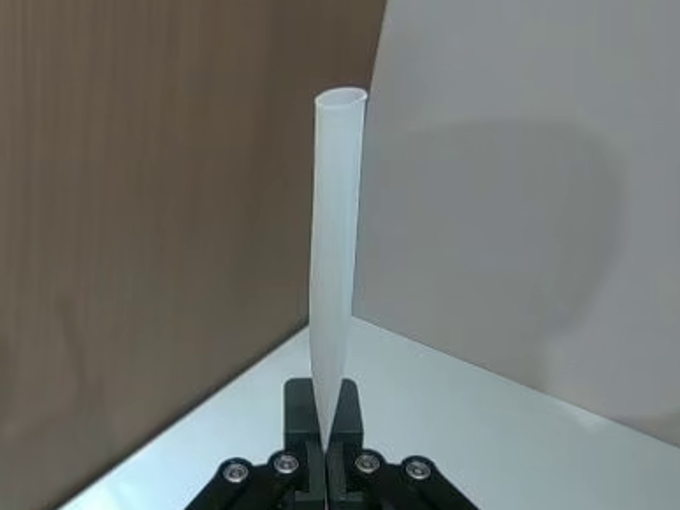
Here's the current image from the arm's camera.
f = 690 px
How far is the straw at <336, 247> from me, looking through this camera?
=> 6 inches
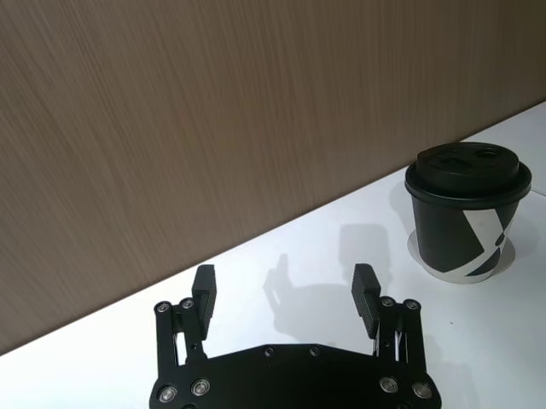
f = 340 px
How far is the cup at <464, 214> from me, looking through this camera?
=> 10 inches
